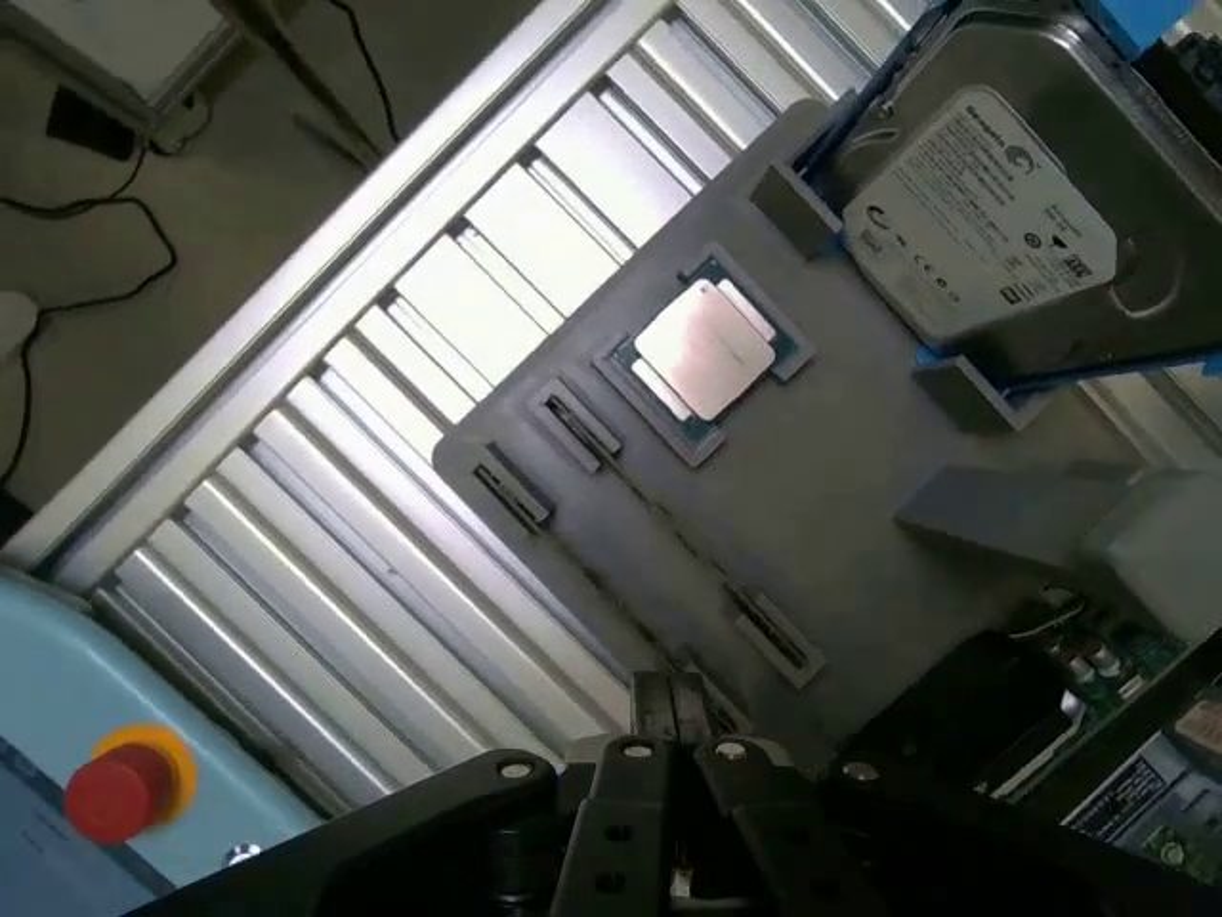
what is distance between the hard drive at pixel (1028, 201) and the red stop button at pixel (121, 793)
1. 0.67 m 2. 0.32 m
2. 0.32 m
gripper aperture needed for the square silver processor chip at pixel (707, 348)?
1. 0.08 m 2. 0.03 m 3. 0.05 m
3. 0.05 m
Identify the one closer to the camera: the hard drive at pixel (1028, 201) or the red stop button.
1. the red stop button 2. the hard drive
2. the hard drive
